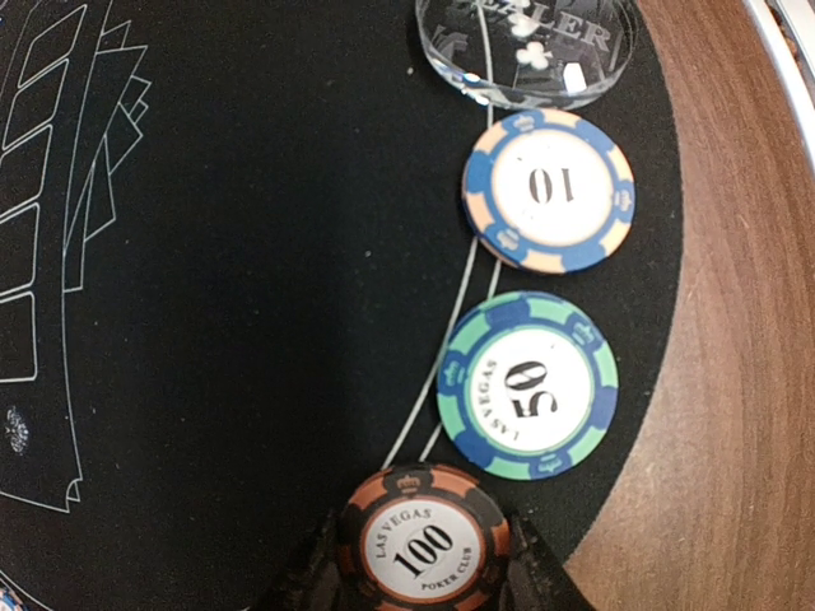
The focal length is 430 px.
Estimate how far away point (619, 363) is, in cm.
9.3
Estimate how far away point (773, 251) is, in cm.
9.1
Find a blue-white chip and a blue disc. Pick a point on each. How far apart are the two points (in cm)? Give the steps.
Blue-white chip: pixel (550, 196), depth ≈ 9.0 cm
Blue disc: pixel (527, 374), depth ≈ 8.9 cm
Difference in the image plane ≈ 4.0 cm
Depth difference = 9.0 - 8.9 = 0.1 cm
Distance = sqrt(difference in the image plane^2 + depth difference^2) = sqrt(4.0^2 + 0.1^2) = 4.0 cm
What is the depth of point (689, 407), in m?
0.092
